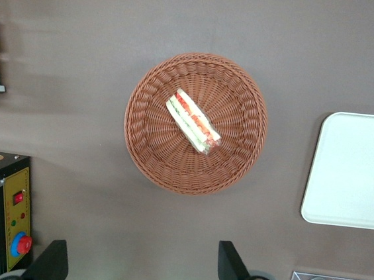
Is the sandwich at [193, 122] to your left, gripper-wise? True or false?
false
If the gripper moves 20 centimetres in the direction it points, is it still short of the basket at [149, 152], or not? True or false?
true
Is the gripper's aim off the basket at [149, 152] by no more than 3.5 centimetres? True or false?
true
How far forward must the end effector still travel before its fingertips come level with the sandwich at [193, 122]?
roughly 33.6 centimetres
